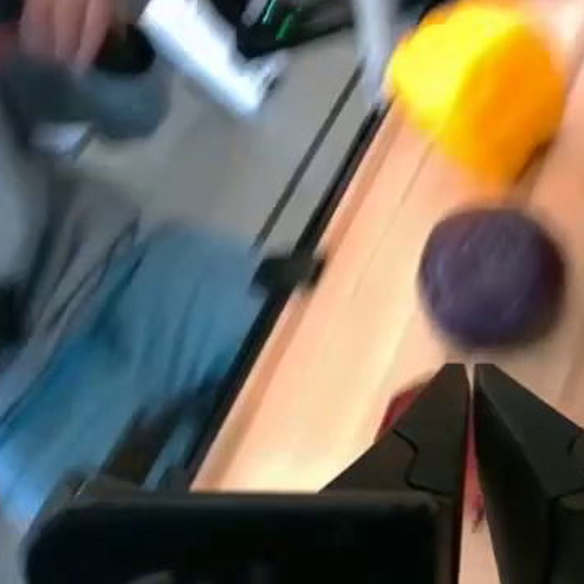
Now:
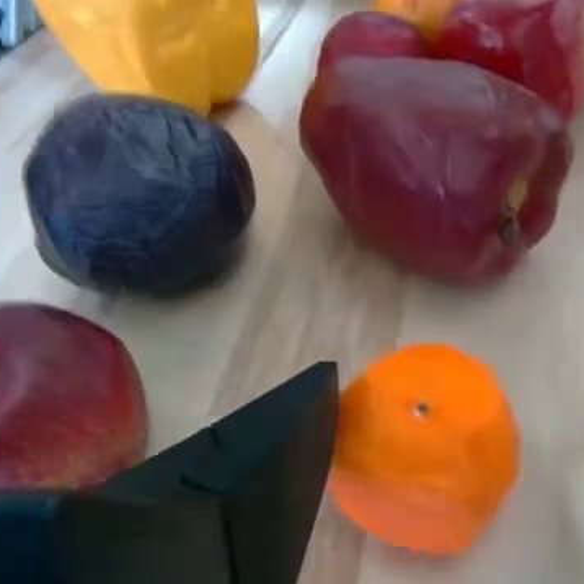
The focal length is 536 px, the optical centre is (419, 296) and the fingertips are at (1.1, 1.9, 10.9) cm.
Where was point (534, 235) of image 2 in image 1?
out of view
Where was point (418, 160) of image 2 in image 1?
out of view
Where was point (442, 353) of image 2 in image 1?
out of view
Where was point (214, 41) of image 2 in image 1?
[529, 111]
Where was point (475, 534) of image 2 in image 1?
out of view
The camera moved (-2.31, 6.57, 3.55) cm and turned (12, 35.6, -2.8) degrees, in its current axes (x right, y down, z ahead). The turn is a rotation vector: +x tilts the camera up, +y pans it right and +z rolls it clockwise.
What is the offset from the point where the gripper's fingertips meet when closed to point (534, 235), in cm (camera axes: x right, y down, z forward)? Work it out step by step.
Match in image 1: out of view, so can't triangulate
Depth ≈ 15.4 cm
Right of the camera = (x − centre x) × depth ÷ focal length = (534 − 419) × 15.4 ÷ 536 = 3.3 cm
Down from the camera = (y − centre y) × depth ÷ focal length = (235 − 296) × 15.4 ÷ 536 = -1.8 cm
Offset = (right, down, depth) − fingertips = (3.3, -1.8, 15.4) − (1.1, 1.9, 10.9) = (2.2, -3.7, 4.5) cm
If I closed now, would that point be between the fingertips? no
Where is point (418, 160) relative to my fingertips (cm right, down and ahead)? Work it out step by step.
Match in image 1: out of view, so can't triangulate
Depth ≈ 13.6 cm
Right of the camera = (x − centre x) × depth ÷ focal length = (418 − 419) × 13.6 ÷ 536 = 0.0 cm
Down from the camera = (y − centre y) × depth ÷ focal length = (160 − 296) × 13.6 ÷ 536 = -3.5 cm
Offset = (right, down, depth) − fingertips = (0.0, -3.5, 13.6) − (1.1, 1.9, 10.9) = (-1.1, -5.4, 2.7) cm
If I closed now, would that point be between the fingertips? no
